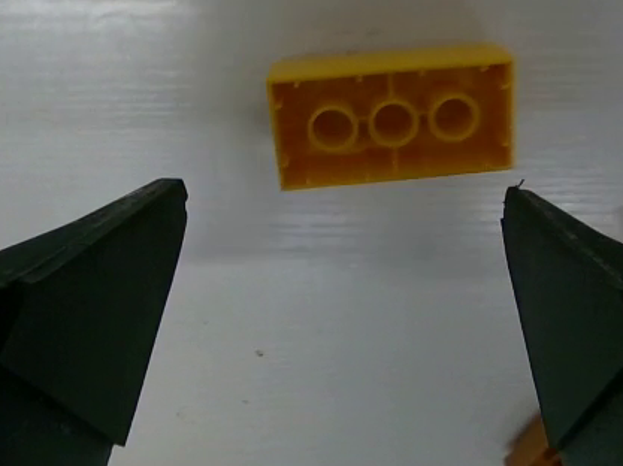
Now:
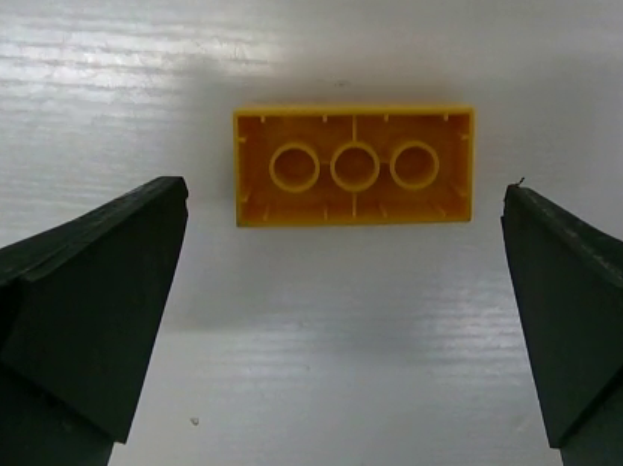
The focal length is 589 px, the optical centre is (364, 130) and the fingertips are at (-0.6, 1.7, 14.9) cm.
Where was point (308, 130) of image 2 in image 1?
[343, 90]
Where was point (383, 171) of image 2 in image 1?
[422, 125]
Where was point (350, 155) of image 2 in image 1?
[388, 112]
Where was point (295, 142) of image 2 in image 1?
[331, 104]
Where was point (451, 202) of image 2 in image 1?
[493, 152]
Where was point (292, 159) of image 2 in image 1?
[329, 119]
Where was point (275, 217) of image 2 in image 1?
[318, 179]
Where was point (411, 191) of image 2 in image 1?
[452, 144]
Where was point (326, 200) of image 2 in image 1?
[367, 159]
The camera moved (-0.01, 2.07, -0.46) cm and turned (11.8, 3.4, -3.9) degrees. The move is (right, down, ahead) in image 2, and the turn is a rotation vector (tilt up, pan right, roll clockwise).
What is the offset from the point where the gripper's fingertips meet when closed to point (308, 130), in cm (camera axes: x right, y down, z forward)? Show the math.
In image 1: (343, 90)
Lens distortion: small
Without the rotation = (343, 90) rotated by (-11.8, -3.4, 3.9) degrees = (306, 209)
Shift in y = 209 - 130 = 79 px
Pixels from centre = 209 - 130 = 79 px
Depth = (focal length · move down - pixels from centre · move ahead) / shift = (589 · 2.07 - 79 · (-0.46)) / 79 = (1219.23 - (-36.34)) / 79 = 1255.57 / 79 = 15.9 cm
Right of the camera = (x - centre x) · depth / focal length = (308 - 364) · 15.9 / 589 = -1.5 cm
Down from the camera = (y - centre y) · depth / focal length = (130 - 130) · 15.9 / 589 = 0.0 cm
From the fingertips = (right, down, depth) - fingertips = (-1.5, 0.0, 15.9) - (-0.6, 1.7, 14.9) = (-0.9, -1.7, 1.0) cm
Between the fingers? no
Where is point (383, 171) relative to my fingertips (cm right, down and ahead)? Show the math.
In image 1: (422, 125)
Lens distortion: small
Without the rotation = (422, 125) rotated by (-11.8, -3.4, 3.9) degrees = (384, 250)
Shift in y = 250 - 171 = 79 px
Pixels from centre = 250 - 130 = 120 px
Depth = (focal length · move down - pixels from centre · move ahead) / shift = (589 · 2.07 - 120 · (-0.46)) / 79 = (1219.23 - (-55.2)) / 79 = 1274.43 / 79 = 16.1 cm
Right of the camera = (x - centre x) · depth / focal length = (383 - 364) · 16.1 / 589 = 0.5 cm
Down from the camera = (y - centre y) · depth / focal length = (171 - 130) · 16.1 / 589 = 1.1 cm
From the fingertips = (right, down, depth) - fingertips = (0.5, 1.1, 16.1) - (-0.6, 1.7, 14.9) = (1.1, -0.6, 1.2) cm
Between the fingers? maybe
